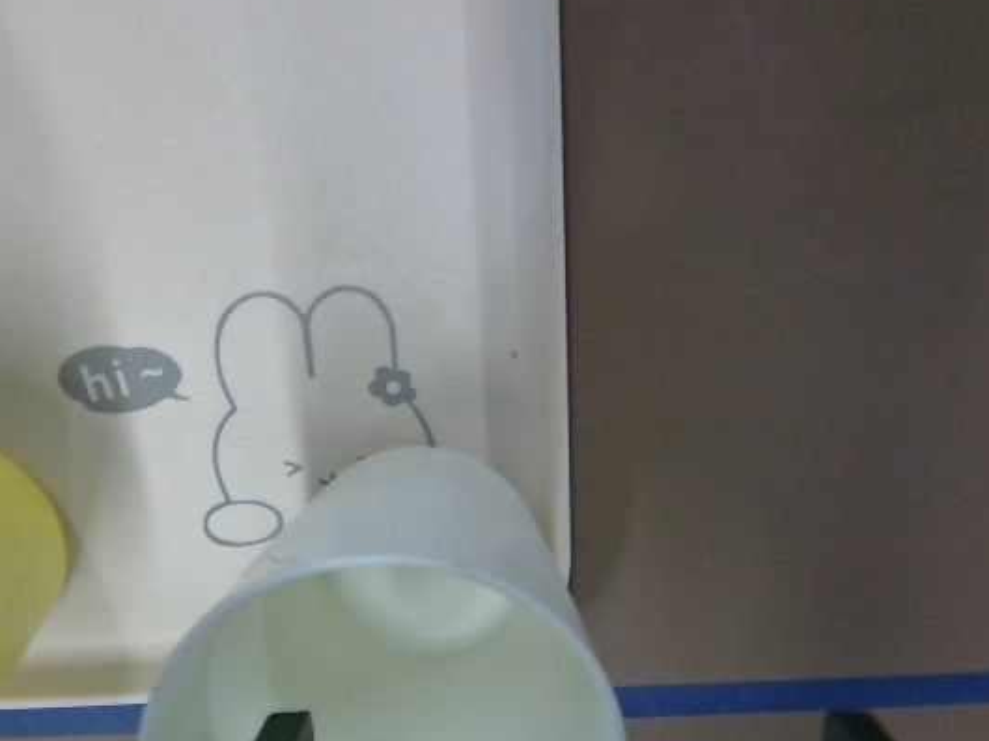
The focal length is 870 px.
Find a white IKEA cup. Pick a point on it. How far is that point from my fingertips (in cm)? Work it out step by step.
Where the fingertips would meet: pixel (577, 732), depth: about 16.0 cm
White IKEA cup: pixel (407, 615), depth: about 22.3 cm
Forward = object depth - fingertip depth = 22.3 - 16.0 = 6.3 cm
Right of the fingertips: about -3.9 cm
Down from the fingertips: about -0.8 cm
Distance = sqrt(forward^2 + right^2 + down^2) = sqrt(6.3^2 + (-3.9)^2 + (-0.8)^2) = 7.5 cm
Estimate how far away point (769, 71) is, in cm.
18.7
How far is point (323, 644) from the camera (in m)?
0.21
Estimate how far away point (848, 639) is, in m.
0.23
